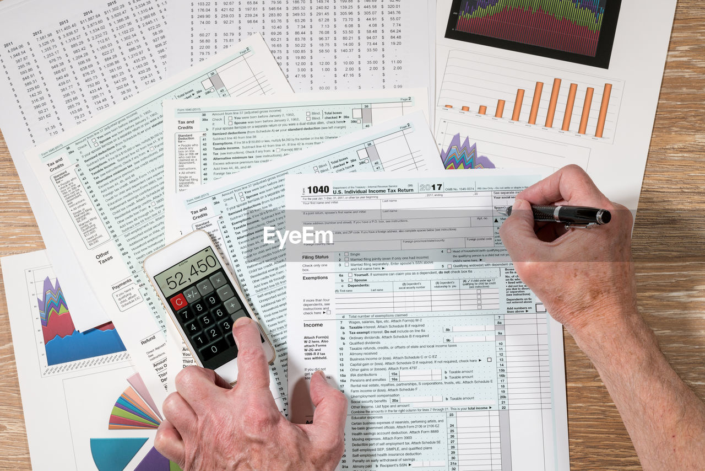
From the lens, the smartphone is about 0.473 metres away.
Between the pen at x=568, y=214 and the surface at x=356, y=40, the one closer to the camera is the pen at x=568, y=214.
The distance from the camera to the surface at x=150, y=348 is 0.490 metres.
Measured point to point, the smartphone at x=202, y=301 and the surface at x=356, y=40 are 0.262 metres apart.
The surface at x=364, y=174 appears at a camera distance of 0.486 metres.
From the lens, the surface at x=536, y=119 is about 0.495 metres away.
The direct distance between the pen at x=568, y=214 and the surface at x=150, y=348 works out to 0.356 metres.
